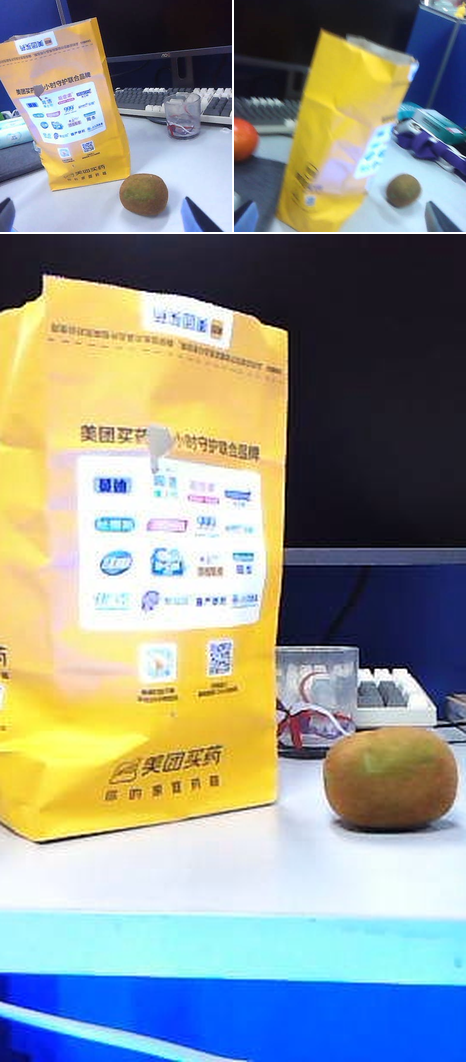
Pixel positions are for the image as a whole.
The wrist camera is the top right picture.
Prompt: What distance is the yellow paper bag at pixel (347, 119) from the camera at? No need to be exact.
Response: About 26cm.

